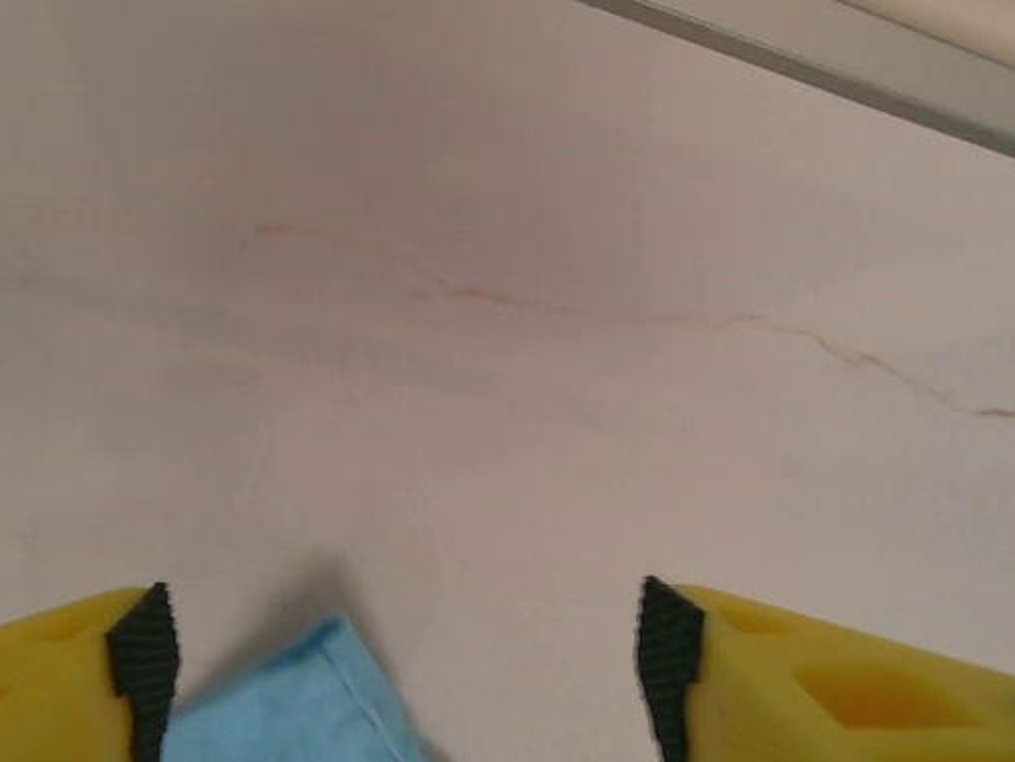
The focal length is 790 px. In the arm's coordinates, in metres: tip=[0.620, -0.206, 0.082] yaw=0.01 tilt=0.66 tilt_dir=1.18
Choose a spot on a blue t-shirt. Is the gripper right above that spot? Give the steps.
Blue t-shirt: at (292, 735)
Where the gripper would land: (319, 566)
Error right in the image ≈ -0.005 m
Error up in the image ≈ -0.029 m
Image right, in the arm's axes = (cos(yaw), sin(yaw)) = (cos(0.01), sin(0.01)) = (1.000, 0.010)
Image up, in the arm's axes = (-sin(yaw), cos(yaw)) = (-0.010, 1.000)
Move = error right · image right + error up · image up = -0.005 · (1.000, 0.010) + (-0.029) · (-0.010, 1.000) = (-0.005, -0.029) m
Goal = tip + move = (0.620, -0.206) + (-0.005, -0.029) = (0.615, -0.235) m
Length of the move = √((-0.005)² + (-0.029)²) = 0.029 m
Lined up (within 0.02 m)? 0.029 ≥ 0.02, so no
